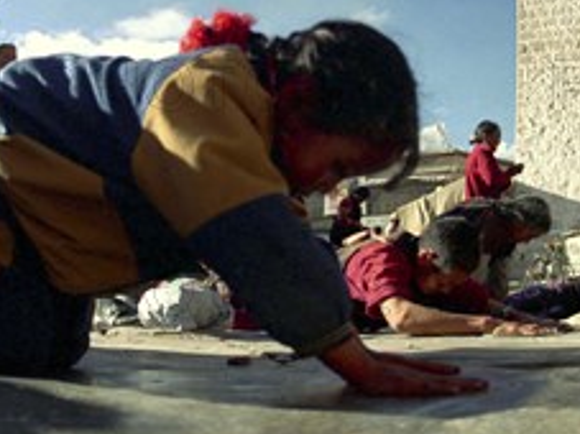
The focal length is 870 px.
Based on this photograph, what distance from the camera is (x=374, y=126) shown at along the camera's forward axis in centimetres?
171

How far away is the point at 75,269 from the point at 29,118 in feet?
1.09

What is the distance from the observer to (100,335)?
4.61 m

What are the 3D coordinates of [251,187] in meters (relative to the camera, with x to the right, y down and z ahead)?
(-0.07, -0.05, 1.49)

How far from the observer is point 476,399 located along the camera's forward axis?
5.22 ft

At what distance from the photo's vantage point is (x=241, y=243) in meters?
1.49

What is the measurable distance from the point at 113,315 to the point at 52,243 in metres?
4.29

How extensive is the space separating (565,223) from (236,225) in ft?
47.9

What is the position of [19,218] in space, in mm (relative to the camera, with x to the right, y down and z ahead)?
(-584, 0, 1885)

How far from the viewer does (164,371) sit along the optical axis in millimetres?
2264

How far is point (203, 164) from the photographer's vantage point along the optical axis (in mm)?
1477

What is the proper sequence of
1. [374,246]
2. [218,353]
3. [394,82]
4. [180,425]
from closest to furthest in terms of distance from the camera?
1. [180,425]
2. [394,82]
3. [218,353]
4. [374,246]

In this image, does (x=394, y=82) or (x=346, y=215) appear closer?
(x=394, y=82)

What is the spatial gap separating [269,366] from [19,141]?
0.95 meters

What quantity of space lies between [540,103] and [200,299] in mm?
12151

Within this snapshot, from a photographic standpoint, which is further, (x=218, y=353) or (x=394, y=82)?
(x=218, y=353)

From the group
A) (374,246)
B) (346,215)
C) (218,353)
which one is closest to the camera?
(218,353)

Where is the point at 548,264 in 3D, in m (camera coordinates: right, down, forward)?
(4.21, 0.75, 14.33)

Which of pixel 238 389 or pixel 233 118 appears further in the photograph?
pixel 238 389

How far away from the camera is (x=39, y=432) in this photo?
1.32 meters

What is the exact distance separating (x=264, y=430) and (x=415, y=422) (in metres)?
0.24

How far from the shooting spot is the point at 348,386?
1.81 meters

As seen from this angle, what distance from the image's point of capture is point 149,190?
1.56m
